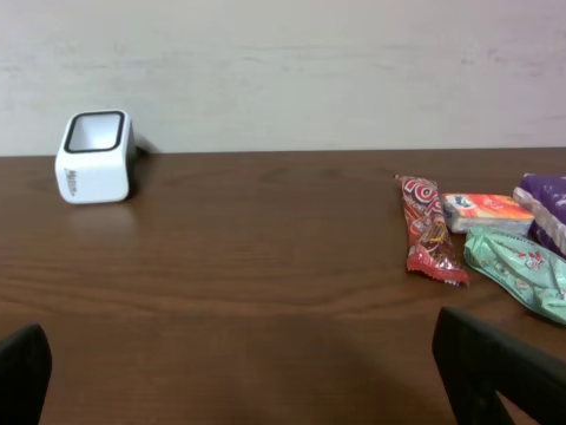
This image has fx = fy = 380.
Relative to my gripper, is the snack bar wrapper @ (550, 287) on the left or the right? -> right
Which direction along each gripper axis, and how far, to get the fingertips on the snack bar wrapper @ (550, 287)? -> 24.5 centimetres right, 10.4 centimetres down and 17.1 centimetres forward
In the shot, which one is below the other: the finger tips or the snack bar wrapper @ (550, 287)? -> the finger tips
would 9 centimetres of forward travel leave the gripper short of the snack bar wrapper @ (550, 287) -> yes
